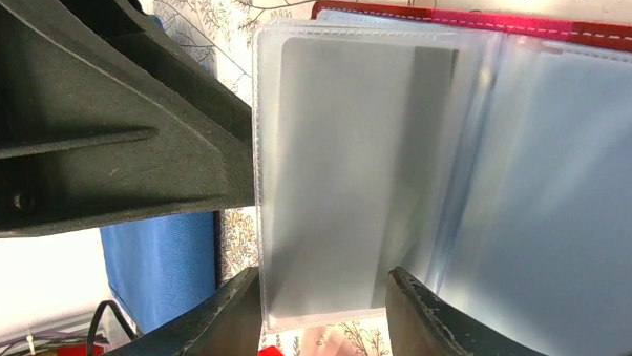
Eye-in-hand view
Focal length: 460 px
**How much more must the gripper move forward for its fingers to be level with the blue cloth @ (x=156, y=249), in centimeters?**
10.2 cm

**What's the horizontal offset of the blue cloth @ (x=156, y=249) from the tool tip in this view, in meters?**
0.116 m to the left

